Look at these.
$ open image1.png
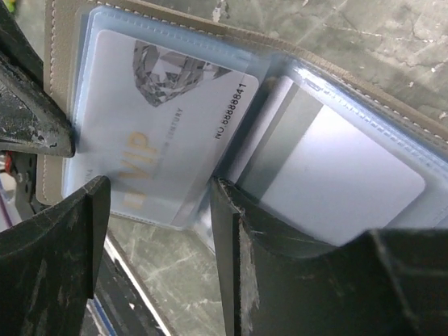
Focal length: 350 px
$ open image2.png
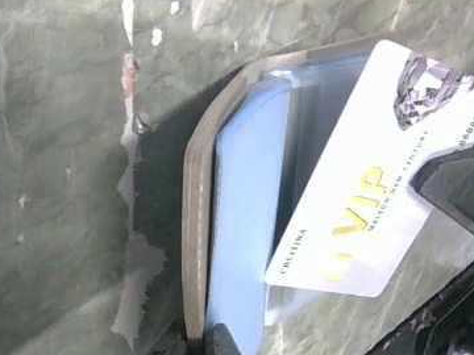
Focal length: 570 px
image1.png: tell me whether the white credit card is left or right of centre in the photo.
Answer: Left.
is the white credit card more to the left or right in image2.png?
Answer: Right.
